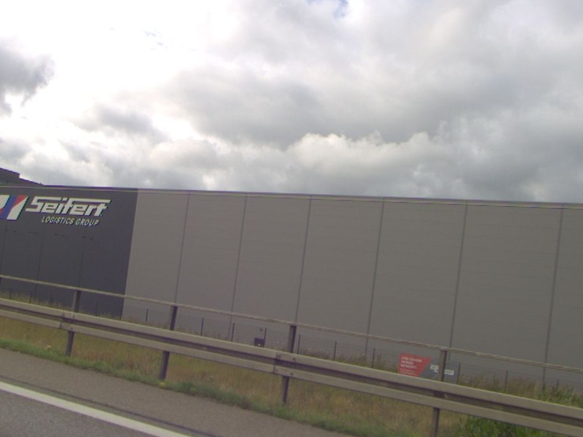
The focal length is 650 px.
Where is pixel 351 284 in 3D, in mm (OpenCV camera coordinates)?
(5549, 6033, 62352)

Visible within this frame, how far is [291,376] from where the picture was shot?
8597 mm

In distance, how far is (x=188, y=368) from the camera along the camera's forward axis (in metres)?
33.8

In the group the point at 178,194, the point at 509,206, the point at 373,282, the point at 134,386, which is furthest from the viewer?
the point at 178,194

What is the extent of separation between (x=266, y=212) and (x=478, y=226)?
20654 mm

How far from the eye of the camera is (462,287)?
2287 inches

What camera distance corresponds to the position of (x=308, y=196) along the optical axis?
216ft

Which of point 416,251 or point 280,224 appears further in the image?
point 280,224

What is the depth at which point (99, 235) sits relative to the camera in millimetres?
76812

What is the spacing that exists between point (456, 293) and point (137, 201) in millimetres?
37375

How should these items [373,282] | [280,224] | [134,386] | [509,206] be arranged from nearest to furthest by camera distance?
[134,386]
[509,206]
[373,282]
[280,224]

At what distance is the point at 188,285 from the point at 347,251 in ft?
60.7

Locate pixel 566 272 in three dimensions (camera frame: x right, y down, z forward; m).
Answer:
(21.67, 4.24, 54.94)

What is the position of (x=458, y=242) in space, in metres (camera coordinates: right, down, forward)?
(14.29, 2.12, 58.94)

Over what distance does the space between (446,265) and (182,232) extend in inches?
1125

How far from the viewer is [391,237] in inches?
2419

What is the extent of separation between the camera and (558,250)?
55.5 m

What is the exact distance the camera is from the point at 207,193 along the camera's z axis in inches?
2785

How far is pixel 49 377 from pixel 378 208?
55779mm

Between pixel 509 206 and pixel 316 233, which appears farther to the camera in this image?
pixel 316 233

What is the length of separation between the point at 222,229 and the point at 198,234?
318 cm

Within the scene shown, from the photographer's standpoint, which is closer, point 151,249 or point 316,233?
point 316,233

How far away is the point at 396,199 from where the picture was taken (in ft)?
203
